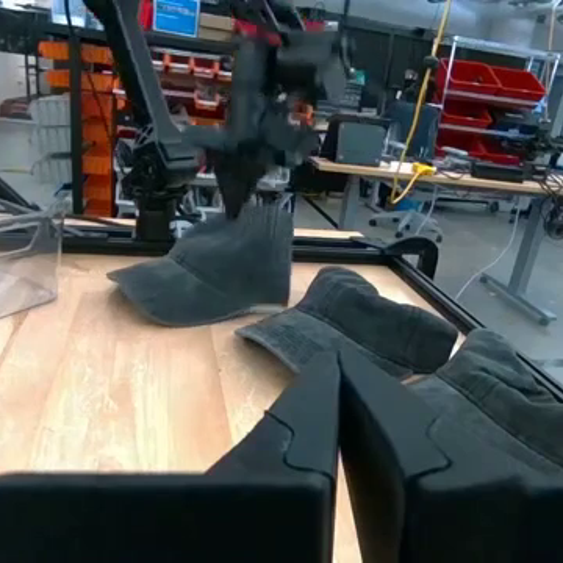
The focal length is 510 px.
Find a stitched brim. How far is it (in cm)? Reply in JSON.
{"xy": [175, 299], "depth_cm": 57.6}
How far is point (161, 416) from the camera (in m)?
0.41
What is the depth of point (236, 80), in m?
0.56
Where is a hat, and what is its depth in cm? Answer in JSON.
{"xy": [560, 437], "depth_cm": 37.2}
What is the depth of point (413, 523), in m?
0.06
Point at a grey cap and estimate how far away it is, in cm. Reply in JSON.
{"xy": [221, 274], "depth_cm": 61.6}
